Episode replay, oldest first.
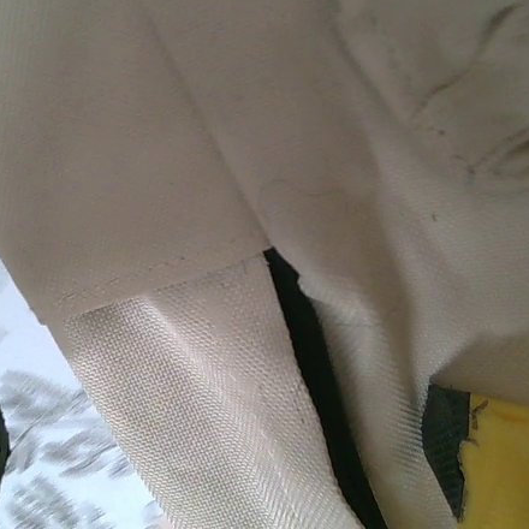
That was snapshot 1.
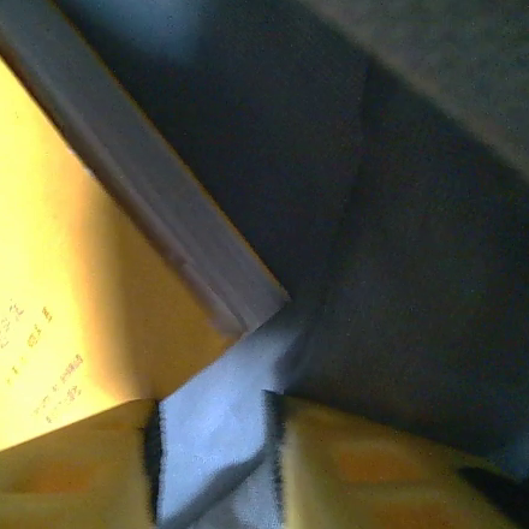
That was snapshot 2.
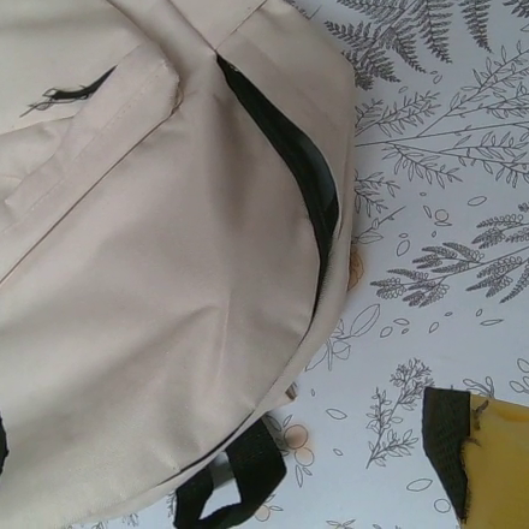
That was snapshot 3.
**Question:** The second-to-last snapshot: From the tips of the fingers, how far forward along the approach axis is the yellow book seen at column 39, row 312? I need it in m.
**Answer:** 0.023 m

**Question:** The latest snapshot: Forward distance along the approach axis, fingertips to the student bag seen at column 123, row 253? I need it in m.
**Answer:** 0.169 m

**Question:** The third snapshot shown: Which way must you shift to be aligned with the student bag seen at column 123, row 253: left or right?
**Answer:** Left

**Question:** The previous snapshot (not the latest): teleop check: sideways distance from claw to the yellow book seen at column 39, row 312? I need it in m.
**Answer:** 0.041 m to the left

